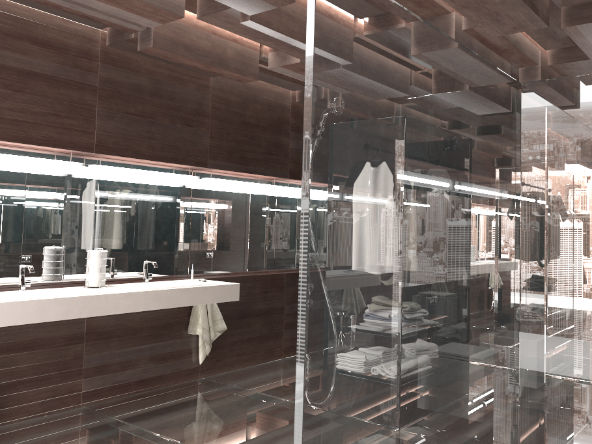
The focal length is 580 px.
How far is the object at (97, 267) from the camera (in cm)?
391.9
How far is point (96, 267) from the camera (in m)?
3.859
